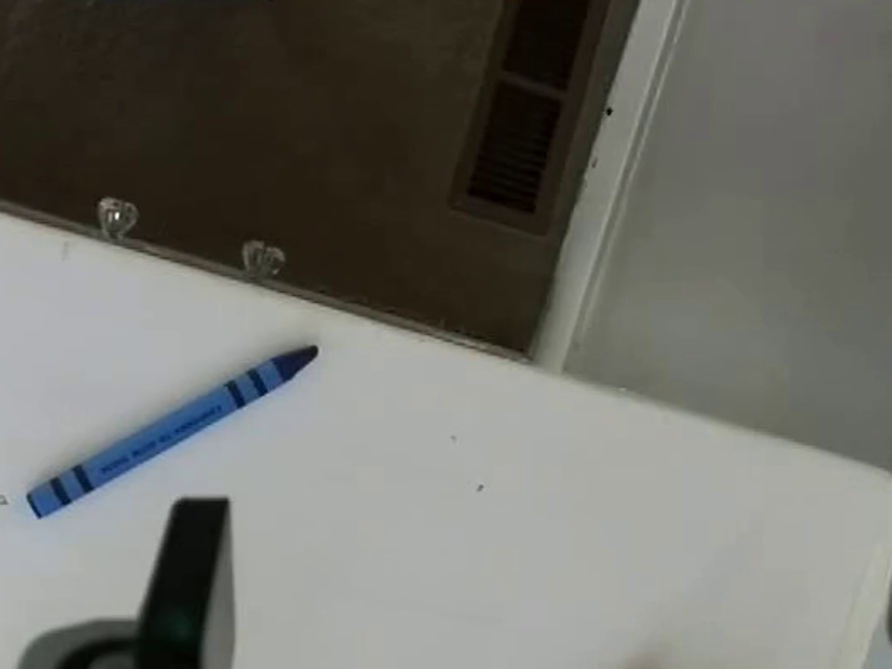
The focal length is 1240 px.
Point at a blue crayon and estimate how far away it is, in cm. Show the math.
Position in the image: (170, 432)
Endpoints: (29, 507), (317, 349)
Apparent size = sqrt((317 - 29)**2 + (507 - 349)**2) = 328 px
Real size ~ 8.6 cm
Depth = focal length * real size / apparent size = 1240 * 8.6 / 328 = 32.5 cm
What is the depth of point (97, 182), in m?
1.333
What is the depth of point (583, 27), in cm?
146.2
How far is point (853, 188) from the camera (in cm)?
112.1
